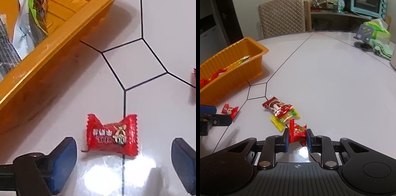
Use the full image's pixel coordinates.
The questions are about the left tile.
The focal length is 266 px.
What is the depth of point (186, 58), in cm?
25.4
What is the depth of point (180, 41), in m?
0.27
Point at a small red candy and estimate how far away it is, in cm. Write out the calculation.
Position in the image: (112, 136)
Edge pixels: (85, 134), (138, 136)
Size in pixels = sqrt((138 - 85)^2 + (136 - 134)^2) = 53 px
True size: about 3.8 cm
Depth = focal length * true size / size in pixels = 266 * 3.8 / 53 = 19.1 cm
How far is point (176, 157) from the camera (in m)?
0.13
